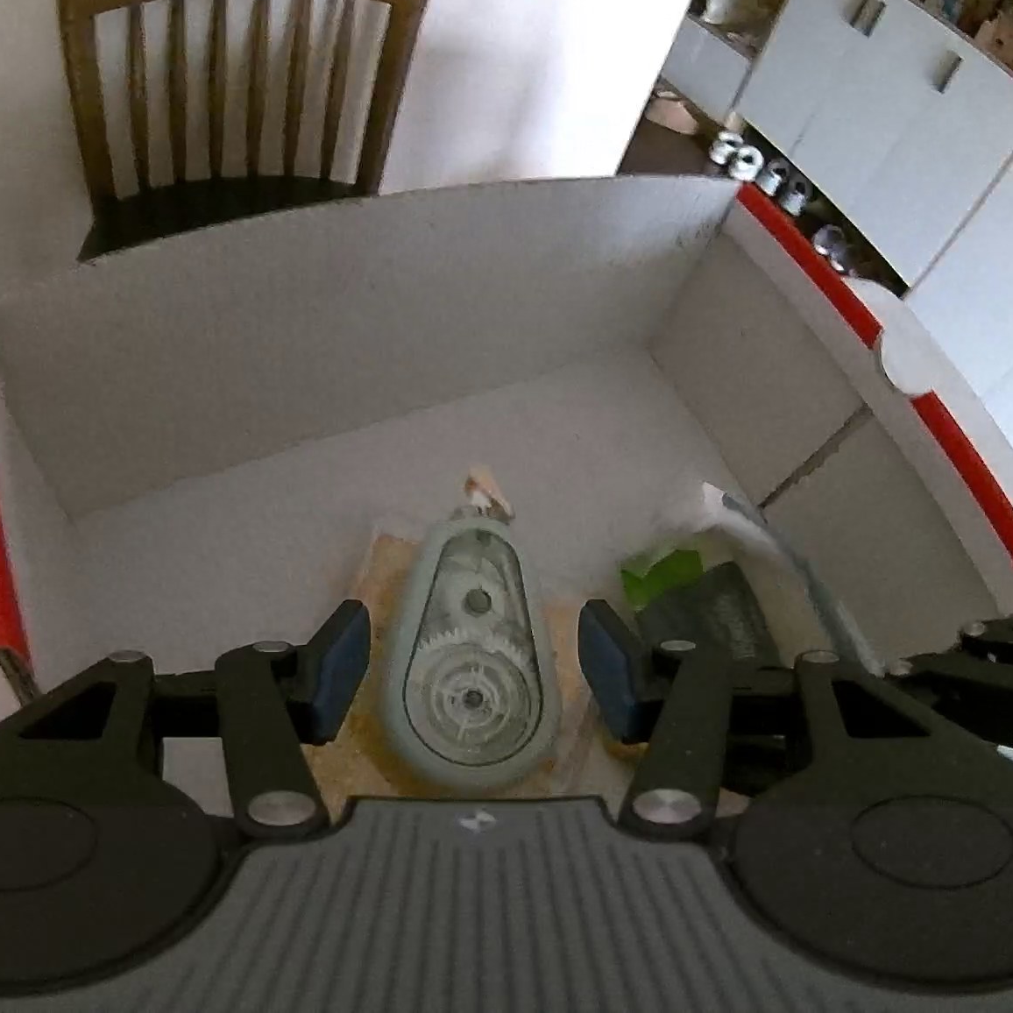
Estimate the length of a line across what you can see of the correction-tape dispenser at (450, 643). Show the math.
Physical size: about 4.5 cm
Edge pixels: (383, 660), (539, 621)
Size in pixels = sqrt((539 - 383)^2 + (660 - 621)^2) = 161 px
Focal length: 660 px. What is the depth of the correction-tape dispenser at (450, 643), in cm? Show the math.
Depth = focal length * physical size / size in pixels = 660 * 4.5 / 161 = 18.4 cm
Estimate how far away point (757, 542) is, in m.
0.192
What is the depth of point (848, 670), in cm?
8.7
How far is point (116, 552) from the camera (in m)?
0.198
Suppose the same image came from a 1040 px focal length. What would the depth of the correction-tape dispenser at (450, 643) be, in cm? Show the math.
Depth = focal length * physical size / size in pixels = 1040 * 4.5 / 161 = 29.1 cm
